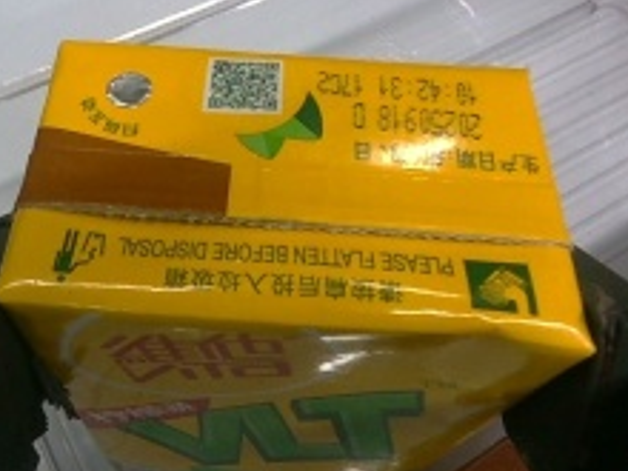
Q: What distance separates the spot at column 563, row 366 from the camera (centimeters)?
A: 7.9 cm
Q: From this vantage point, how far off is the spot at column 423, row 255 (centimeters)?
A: 7.5 cm
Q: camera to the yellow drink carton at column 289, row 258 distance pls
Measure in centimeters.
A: 7.3 cm
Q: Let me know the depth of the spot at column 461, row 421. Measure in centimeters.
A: 9.5 cm
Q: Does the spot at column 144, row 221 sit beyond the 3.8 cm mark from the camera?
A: yes
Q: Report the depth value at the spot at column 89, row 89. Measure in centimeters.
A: 7.9 cm
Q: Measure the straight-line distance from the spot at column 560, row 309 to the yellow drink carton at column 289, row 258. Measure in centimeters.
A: 3.1 cm
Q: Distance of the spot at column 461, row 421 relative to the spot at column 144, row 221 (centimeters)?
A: 5.5 cm
